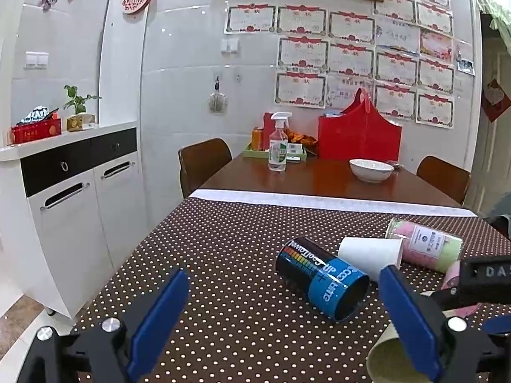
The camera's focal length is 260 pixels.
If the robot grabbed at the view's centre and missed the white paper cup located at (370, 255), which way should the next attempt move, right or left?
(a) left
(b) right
b
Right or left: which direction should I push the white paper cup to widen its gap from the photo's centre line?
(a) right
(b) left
a
